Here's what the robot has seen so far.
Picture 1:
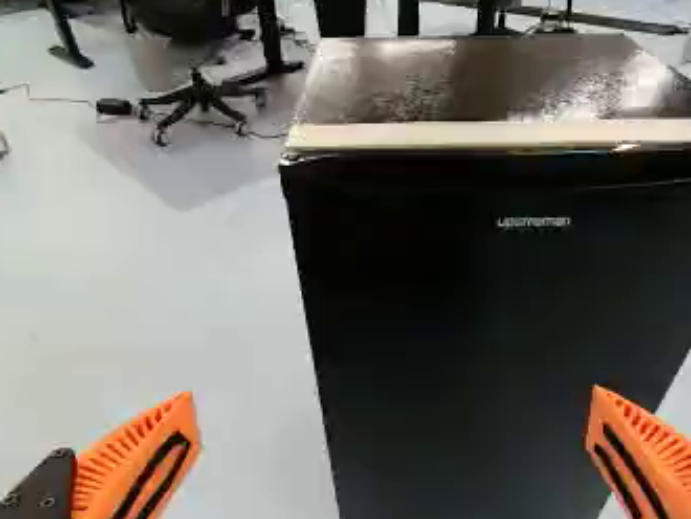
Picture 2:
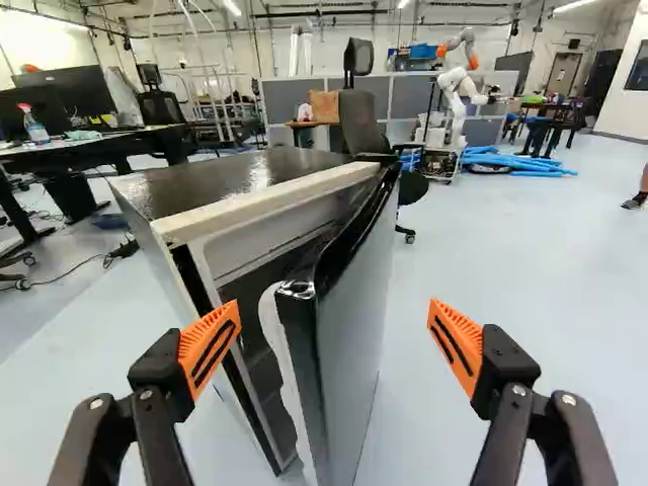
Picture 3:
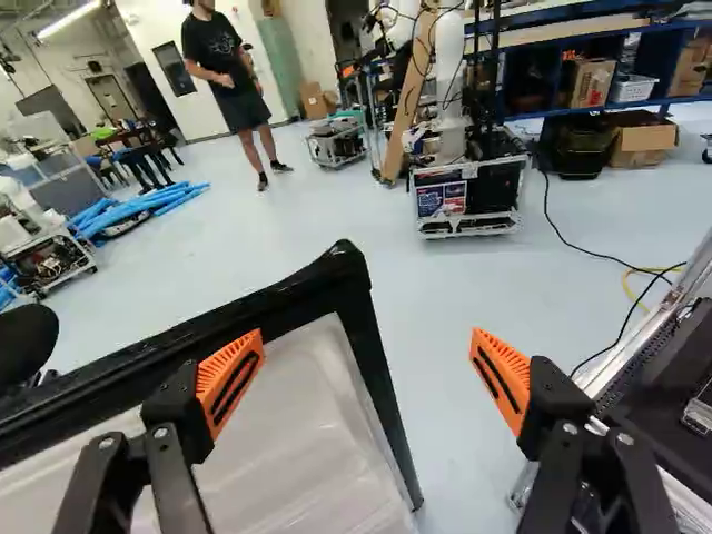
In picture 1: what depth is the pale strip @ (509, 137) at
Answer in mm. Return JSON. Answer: {"answer_mm": 469}
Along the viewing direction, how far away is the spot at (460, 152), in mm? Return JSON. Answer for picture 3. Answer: {"answer_mm": 1422}
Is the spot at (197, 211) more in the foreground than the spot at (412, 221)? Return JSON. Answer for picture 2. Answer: {"answer": true}
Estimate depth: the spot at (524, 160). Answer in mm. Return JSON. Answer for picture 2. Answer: {"answer_mm": 3239}
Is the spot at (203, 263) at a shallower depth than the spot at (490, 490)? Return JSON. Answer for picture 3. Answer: {"answer": false}
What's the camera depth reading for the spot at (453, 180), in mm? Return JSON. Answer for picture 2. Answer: {"answer_mm": 3141}
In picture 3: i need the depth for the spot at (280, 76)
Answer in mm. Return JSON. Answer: {"answer_mm": 6035}
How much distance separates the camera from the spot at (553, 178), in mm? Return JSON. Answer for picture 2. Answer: {"answer_mm": 3136}
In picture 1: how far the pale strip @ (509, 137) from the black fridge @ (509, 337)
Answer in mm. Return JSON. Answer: {"answer_mm": 232}
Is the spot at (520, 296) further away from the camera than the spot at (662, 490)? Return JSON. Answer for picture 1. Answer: {"answer": true}
